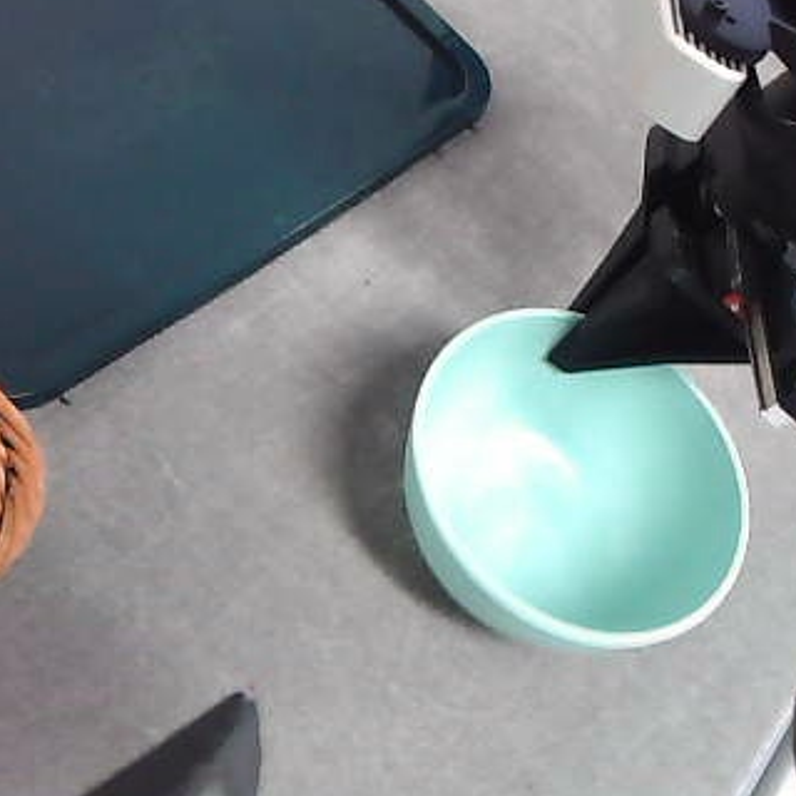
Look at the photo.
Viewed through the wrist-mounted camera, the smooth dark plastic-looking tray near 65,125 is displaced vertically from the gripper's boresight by 4 centimeters up.
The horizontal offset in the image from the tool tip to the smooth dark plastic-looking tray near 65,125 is 17 centimeters left.
